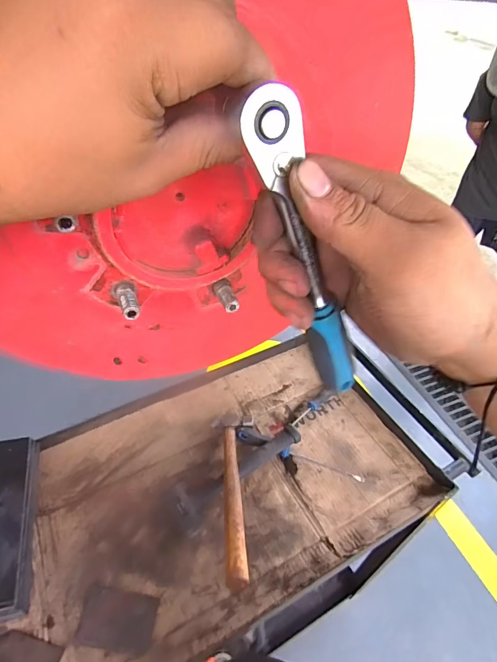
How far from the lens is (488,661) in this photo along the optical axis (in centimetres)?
116.6

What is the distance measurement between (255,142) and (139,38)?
0.178 feet

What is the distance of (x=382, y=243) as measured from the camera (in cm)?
15.6

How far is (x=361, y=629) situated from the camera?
1184 millimetres

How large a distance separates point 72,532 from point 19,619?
0.130 metres

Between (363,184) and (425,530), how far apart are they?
5.281 ft

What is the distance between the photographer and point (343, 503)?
714 mm

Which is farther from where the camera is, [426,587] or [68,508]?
[426,587]

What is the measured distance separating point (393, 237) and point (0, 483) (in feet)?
2.512

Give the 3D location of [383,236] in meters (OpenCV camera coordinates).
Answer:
(0.054, -0.038, 0.156)

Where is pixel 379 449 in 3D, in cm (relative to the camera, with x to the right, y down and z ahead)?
(26.5, 24.0, 79.1)

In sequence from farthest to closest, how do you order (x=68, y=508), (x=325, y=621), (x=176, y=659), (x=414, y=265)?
(x=325, y=621), (x=68, y=508), (x=176, y=659), (x=414, y=265)

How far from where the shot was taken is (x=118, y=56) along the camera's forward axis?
111 millimetres

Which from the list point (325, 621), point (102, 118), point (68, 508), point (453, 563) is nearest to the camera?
point (102, 118)

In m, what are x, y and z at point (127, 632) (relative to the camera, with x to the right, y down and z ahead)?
(-0.180, 0.447, 0.580)

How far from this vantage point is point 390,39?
21.7 centimetres

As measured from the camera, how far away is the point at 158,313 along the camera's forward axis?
28.9cm

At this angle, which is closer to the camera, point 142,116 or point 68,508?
point 142,116

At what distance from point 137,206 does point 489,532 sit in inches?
66.15

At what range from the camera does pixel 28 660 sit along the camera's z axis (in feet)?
1.818

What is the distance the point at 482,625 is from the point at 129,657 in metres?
1.228

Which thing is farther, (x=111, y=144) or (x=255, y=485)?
(x=255, y=485)

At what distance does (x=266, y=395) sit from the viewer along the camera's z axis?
0.887 m
